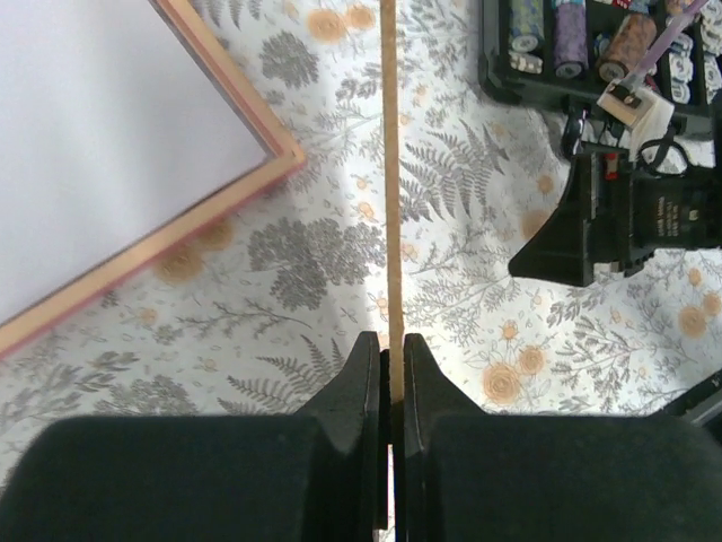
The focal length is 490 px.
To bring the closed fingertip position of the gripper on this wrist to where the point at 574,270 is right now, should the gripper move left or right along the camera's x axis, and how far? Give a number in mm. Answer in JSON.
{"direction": "right", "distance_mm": 160}

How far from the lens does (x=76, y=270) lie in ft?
1.39

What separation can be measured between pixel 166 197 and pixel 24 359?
0.559ft

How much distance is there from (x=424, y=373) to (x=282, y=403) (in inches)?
13.95

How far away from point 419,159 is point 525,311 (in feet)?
0.64

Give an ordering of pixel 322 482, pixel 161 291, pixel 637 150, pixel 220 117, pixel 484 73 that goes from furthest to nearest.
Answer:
pixel 484 73 > pixel 220 117 > pixel 161 291 > pixel 637 150 > pixel 322 482

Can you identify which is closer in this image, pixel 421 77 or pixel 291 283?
pixel 291 283

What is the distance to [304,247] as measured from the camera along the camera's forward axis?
464 mm

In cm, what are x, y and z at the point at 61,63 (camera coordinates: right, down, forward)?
(-26.5, -18.4, 45.5)

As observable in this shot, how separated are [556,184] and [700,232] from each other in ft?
0.70

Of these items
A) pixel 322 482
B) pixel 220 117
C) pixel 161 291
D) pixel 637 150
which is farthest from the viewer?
pixel 220 117

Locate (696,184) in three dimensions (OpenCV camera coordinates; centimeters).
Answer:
(24.5, -6.3, 33.1)

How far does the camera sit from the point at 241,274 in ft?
1.47

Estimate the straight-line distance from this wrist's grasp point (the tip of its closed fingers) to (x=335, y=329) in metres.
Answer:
0.31

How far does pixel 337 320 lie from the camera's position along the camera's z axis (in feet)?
1.50

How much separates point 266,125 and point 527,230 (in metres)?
0.29

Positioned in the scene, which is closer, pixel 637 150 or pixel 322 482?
pixel 322 482

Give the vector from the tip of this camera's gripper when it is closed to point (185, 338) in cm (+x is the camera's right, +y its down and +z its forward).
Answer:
(-16.1, 3.7, 28.1)

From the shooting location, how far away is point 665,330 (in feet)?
1.72

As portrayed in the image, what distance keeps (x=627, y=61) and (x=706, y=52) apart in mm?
175

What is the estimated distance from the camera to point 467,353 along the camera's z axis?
475 millimetres

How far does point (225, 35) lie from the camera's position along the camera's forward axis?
0.49m

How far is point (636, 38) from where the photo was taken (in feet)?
1.59

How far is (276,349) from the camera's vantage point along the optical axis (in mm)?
442

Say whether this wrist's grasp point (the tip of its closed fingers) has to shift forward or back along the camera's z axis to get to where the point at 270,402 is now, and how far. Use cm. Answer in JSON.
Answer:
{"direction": "forward", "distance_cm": 28.4}

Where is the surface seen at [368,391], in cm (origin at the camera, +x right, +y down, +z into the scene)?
(0.2, 2.3, 9.4)

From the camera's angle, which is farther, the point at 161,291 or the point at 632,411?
the point at 632,411
